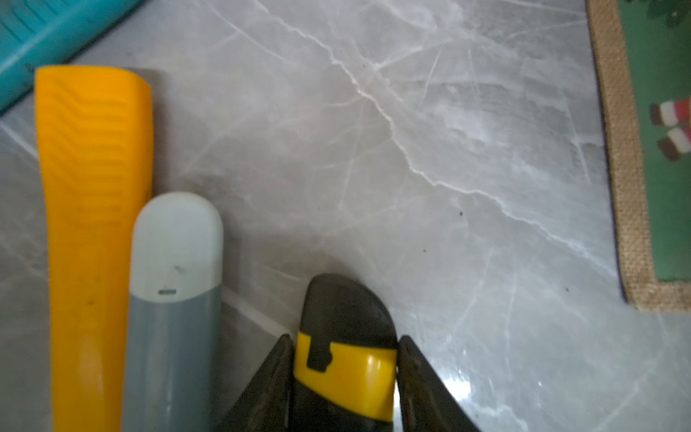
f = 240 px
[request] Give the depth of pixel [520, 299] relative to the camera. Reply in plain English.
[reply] The range from the camera to pixel [520, 299] is 0.117 metres.
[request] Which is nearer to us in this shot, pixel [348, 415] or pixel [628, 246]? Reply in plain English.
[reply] Out of pixel [348, 415] and pixel [628, 246], closest to the camera is pixel [348, 415].
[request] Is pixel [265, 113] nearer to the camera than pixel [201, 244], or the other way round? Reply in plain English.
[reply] Of pixel [201, 244] and pixel [265, 113], the shallower in depth is pixel [201, 244].
